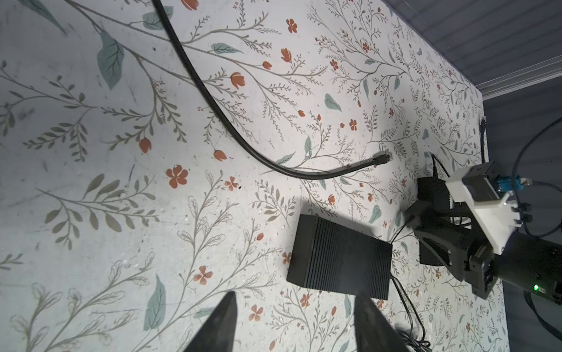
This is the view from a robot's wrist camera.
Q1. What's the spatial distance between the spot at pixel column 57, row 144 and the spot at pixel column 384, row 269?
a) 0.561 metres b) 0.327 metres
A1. b

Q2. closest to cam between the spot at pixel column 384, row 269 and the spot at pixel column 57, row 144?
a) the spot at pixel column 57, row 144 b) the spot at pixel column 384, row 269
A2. a

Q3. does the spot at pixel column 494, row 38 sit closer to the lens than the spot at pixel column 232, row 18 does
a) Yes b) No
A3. b

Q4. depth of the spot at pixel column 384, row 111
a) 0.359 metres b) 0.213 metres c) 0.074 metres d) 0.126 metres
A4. a

